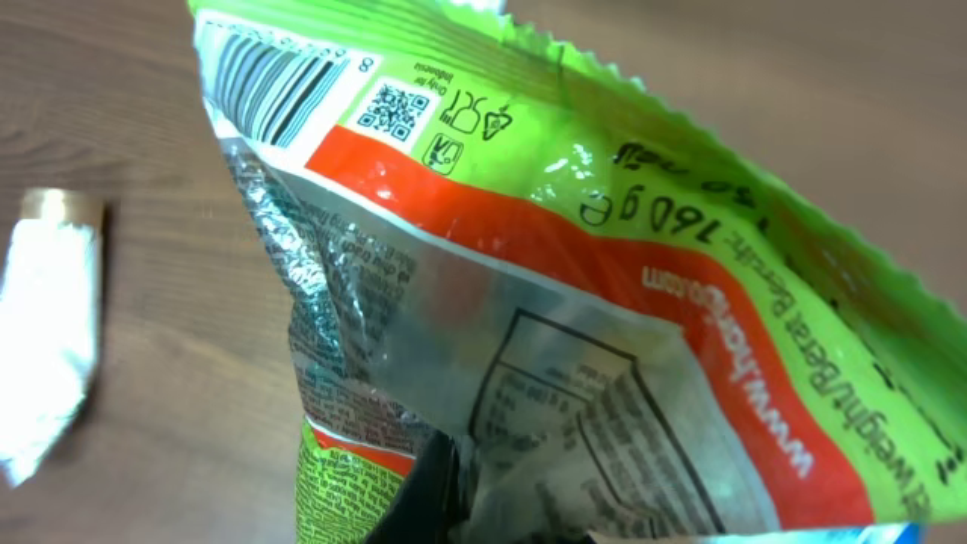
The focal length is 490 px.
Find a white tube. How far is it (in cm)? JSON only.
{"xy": [52, 277], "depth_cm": 35.7}
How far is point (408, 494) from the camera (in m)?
0.07
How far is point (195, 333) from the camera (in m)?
0.39
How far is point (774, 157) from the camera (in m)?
0.40
